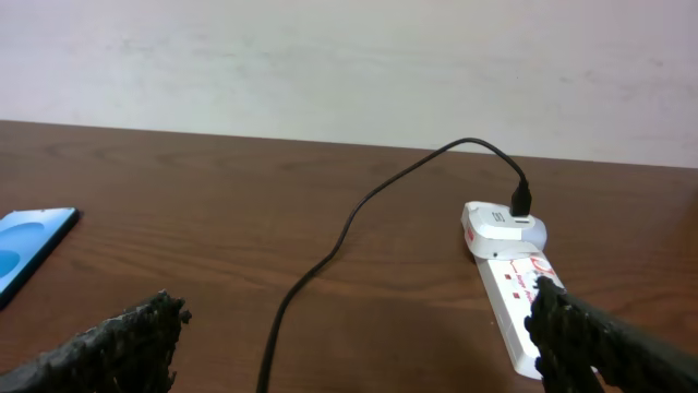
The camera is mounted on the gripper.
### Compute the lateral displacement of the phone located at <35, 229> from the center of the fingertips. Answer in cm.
Left: 33.2 cm

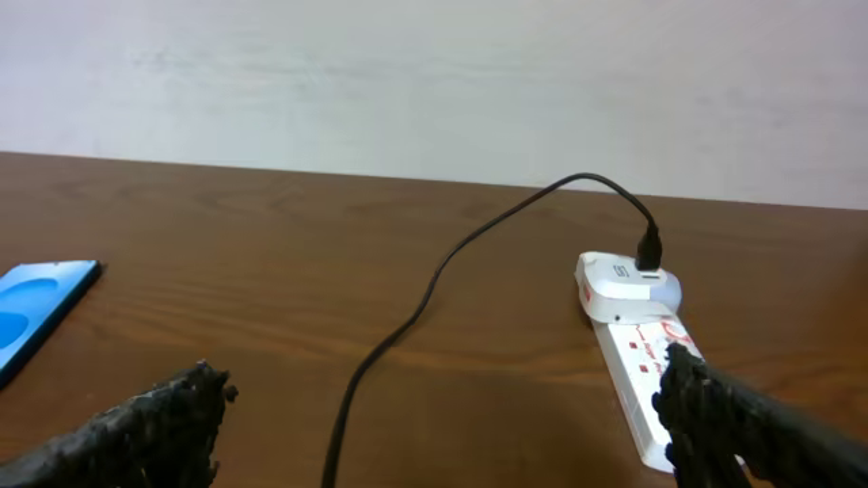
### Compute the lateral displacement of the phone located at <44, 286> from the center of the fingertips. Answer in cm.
Left: 33.1 cm

